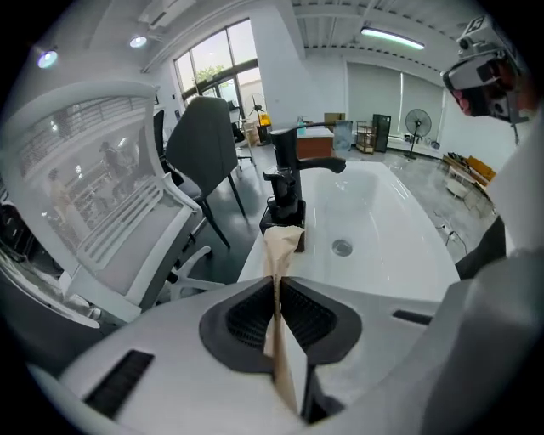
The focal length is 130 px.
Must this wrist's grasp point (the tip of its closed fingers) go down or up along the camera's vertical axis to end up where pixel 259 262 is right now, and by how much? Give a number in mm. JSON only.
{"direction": "down", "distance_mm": 28}

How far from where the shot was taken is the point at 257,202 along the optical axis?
1204 mm

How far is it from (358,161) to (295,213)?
1.565 feet

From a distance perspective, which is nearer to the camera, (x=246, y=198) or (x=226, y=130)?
(x=226, y=130)

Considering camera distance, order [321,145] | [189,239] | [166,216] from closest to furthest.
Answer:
1. [166,216]
2. [189,239]
3. [321,145]

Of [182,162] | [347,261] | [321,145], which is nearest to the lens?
[347,261]

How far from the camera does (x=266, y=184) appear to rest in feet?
4.891

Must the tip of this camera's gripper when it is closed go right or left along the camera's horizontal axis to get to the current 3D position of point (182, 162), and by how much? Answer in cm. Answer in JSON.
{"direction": "left", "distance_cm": 35.1}

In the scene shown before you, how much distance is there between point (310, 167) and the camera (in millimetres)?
205

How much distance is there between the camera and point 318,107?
9.302 feet

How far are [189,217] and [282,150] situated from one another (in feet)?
1.395

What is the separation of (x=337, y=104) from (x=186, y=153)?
13.645ft

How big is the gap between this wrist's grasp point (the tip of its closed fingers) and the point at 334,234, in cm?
31.9

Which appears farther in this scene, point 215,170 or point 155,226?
point 215,170

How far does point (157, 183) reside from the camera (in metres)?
0.356

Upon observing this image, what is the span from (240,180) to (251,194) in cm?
46.9

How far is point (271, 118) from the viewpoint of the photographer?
328.6 cm

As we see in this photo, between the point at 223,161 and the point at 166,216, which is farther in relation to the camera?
the point at 223,161

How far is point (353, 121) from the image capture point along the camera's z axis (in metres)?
2.842

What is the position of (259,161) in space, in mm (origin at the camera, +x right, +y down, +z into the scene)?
(-259, -973, 2245)

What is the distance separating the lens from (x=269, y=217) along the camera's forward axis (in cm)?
19.4

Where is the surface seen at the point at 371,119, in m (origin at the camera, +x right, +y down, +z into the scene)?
(2.794, -2.729, 2.607)

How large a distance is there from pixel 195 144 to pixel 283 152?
1.385 feet

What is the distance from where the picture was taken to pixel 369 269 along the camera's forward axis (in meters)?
0.266

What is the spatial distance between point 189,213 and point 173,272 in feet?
1.245

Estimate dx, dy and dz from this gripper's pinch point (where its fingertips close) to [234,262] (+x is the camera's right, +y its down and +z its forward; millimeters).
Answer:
(-245, 236, 614)

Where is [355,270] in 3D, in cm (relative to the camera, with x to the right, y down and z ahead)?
(20.8, 14.2, 27.9)
